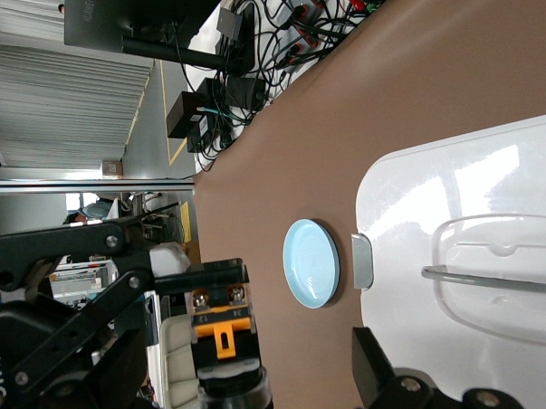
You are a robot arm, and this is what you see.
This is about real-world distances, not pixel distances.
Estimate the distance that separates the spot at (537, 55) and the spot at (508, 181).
21.2 cm

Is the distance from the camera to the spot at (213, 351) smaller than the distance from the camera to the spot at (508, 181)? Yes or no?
Yes

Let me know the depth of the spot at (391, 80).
54.9 cm

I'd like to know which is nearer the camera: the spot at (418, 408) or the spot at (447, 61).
The spot at (418, 408)

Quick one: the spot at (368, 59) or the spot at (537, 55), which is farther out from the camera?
The spot at (368, 59)

